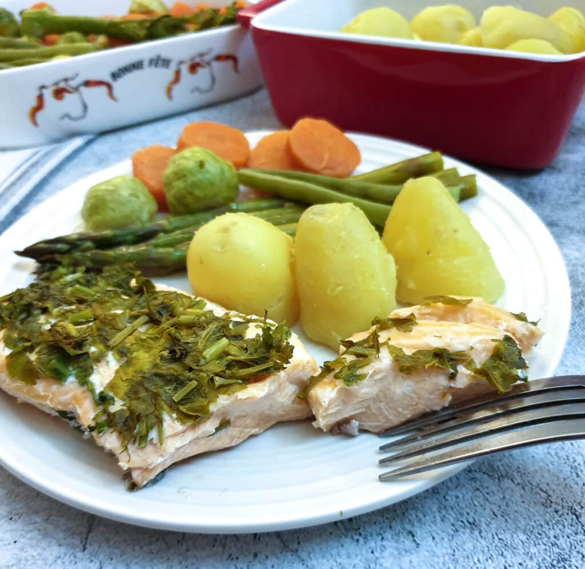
Looking at this picture, how long is the boiled potato at x=341, y=273 (cm)? Digits only.
6.0
Out of the brussels sprout at x=117, y=204 and the piece of salmon at x=419, y=385, which has the greater longest dimension?
piece of salmon
Work out how far the chopped parsley at x=445, y=300 is from the brussels sprout at x=117, y=204. Report lengths in cm. Digits only.
17.1
Please estimate the real-world length of the carrot slice at x=216, y=141, taking its longest visible dimension. Report lengths in cm. Digits only.
3.9
How long would the chopped parsley at x=445, y=300 be if I held it up to a ruler (cm)? Digits only.
2.0
Measured side to side, is the boiled potato at x=341, y=273 larger than 2 cm?
Yes
For a two-finger grasp, how wide is the piece of salmon at x=419, y=385 (cm)? Digits only.
3.9
